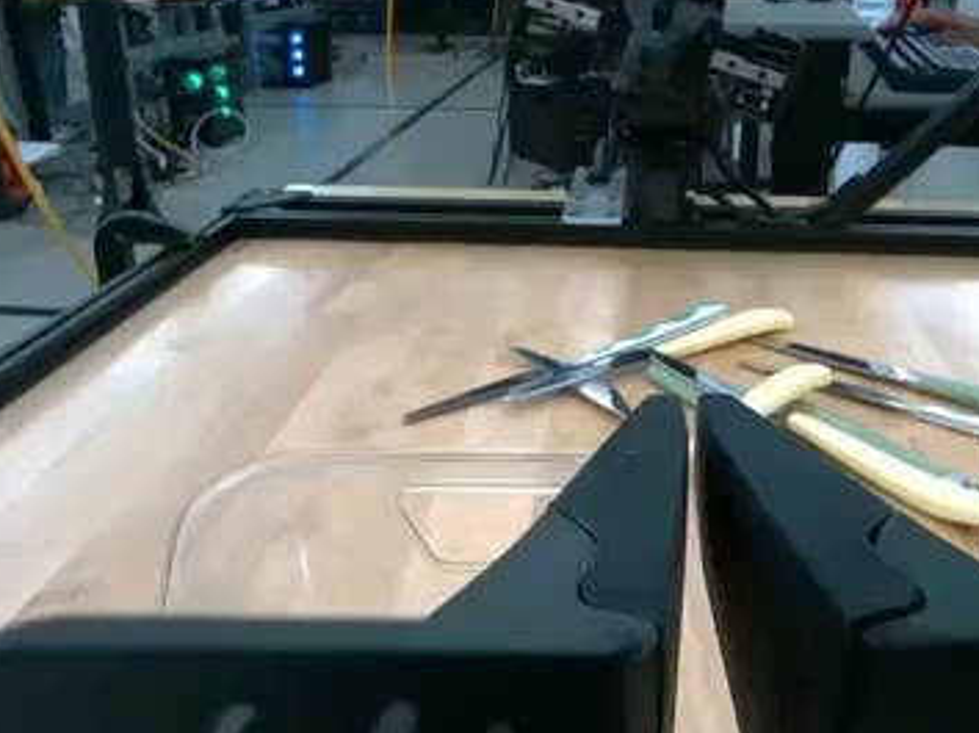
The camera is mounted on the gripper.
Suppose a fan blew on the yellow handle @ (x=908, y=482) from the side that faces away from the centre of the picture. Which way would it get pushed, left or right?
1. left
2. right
1. left
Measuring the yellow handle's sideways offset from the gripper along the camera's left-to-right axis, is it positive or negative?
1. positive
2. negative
1. positive
